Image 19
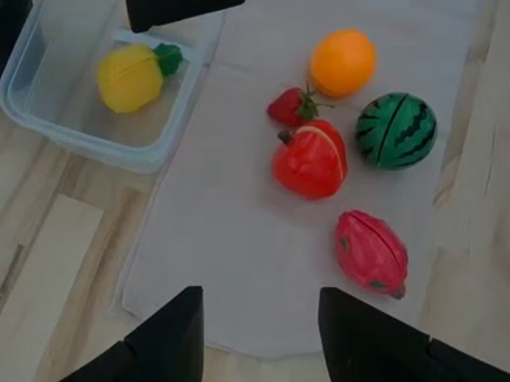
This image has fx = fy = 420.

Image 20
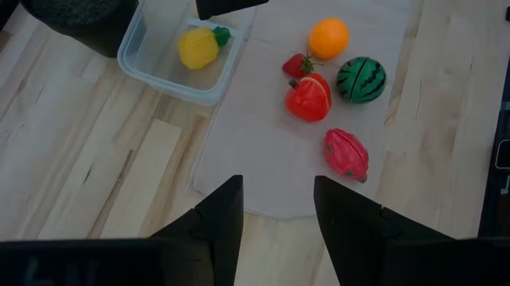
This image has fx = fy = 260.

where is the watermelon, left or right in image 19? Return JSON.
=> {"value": "right"}
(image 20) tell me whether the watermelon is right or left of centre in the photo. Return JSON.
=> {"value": "right"}
